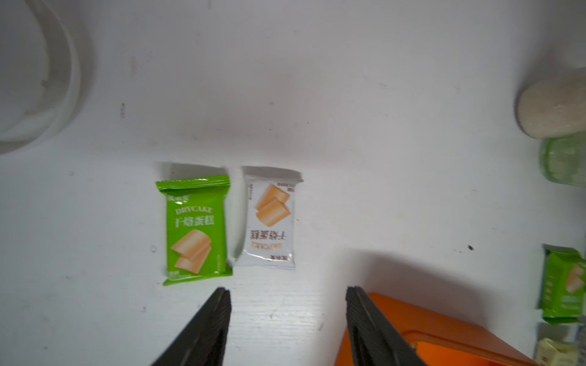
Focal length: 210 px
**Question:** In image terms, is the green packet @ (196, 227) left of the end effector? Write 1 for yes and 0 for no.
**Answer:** 1

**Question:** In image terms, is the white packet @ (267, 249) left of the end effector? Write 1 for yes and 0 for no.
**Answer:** 1

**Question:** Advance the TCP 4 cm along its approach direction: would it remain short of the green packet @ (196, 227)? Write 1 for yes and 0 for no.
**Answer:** 1

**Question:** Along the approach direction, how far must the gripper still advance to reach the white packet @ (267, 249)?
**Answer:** Ignoring sideways offset, the white packet @ (267, 249) is ahead of the fingertips along the approach axis by 0.071 m.

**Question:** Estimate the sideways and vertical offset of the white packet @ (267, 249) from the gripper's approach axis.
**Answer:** To line the gripper up with the white packet @ (267, 249) in its own frame, it should move 0.020 m left and 0.043 m down.

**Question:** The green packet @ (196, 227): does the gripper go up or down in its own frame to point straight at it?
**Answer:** For pointing at the green packet @ (196, 227), the required vertical shift in gripper coordinates is down.

